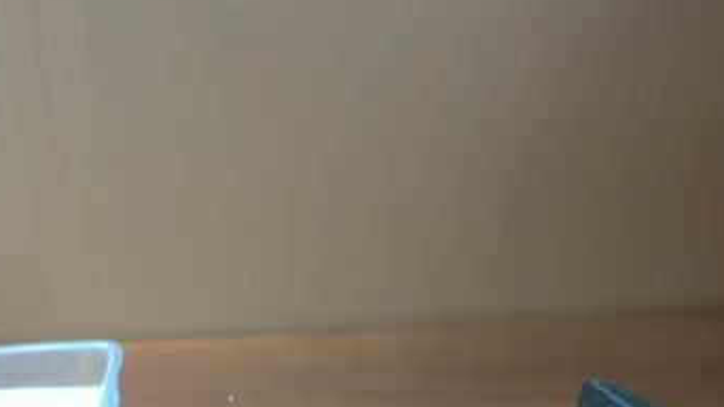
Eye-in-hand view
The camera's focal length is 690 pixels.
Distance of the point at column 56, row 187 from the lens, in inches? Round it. about 24 inches
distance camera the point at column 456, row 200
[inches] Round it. about 26 inches
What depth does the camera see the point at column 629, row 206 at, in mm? about 681 millimeters
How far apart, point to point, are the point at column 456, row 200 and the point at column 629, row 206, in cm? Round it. about 16 centimeters
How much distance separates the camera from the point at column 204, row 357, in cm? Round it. about 63 centimeters
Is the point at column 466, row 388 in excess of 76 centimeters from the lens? no
